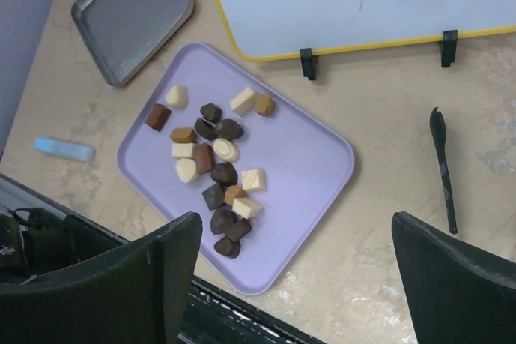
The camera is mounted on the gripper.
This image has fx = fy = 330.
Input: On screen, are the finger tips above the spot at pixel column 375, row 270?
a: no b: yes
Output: b
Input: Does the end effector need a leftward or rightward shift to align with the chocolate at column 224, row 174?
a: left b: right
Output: a
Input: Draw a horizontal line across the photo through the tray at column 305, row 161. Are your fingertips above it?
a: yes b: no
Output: b
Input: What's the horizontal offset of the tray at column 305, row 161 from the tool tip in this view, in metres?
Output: 0.009 m right
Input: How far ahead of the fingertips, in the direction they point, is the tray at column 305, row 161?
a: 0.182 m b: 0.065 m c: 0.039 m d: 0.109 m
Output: a
